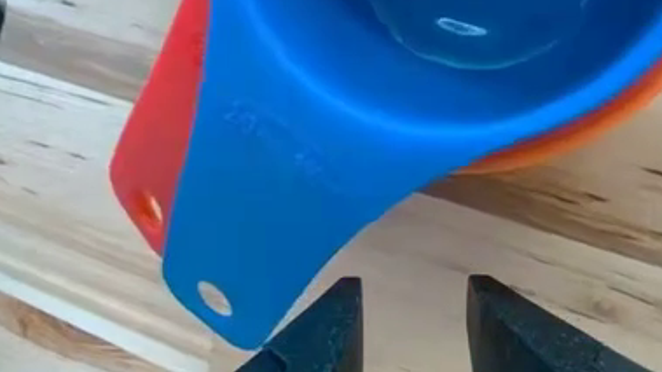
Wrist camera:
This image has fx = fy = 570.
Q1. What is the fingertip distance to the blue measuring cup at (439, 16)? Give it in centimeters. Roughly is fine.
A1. 7 cm

